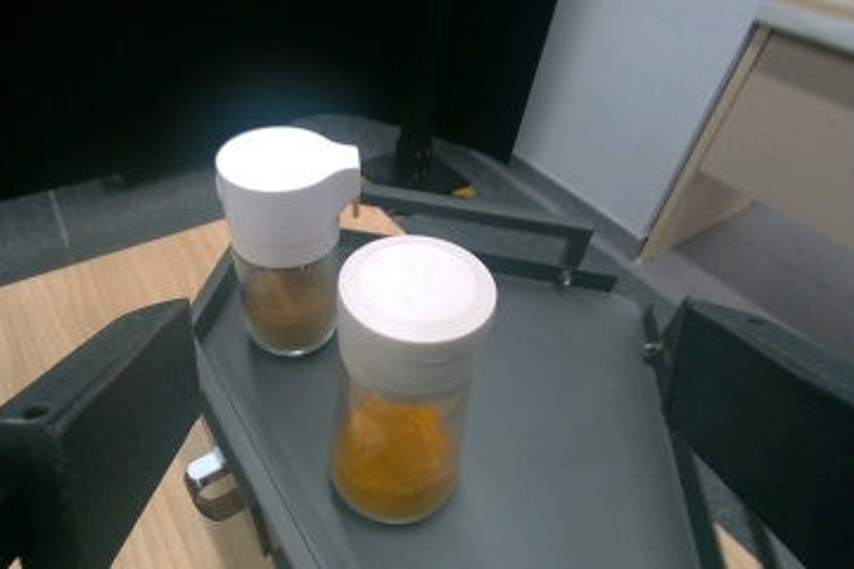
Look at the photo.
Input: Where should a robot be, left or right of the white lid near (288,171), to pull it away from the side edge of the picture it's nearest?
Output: Right.
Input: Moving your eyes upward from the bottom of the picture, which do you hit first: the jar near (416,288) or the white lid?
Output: The jar.
